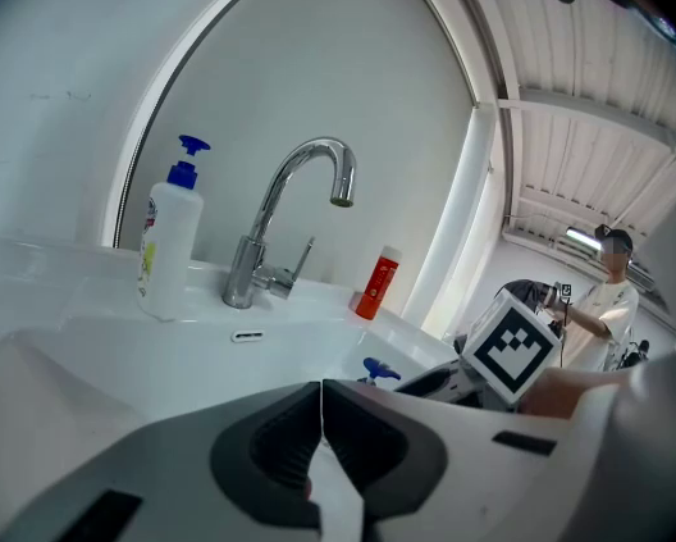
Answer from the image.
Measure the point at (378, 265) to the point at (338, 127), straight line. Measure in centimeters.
Close to 42.8 cm.

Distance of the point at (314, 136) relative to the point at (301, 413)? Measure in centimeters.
Approximately 58.8 cm.

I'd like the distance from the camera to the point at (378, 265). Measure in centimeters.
Depth: 53.7 cm.

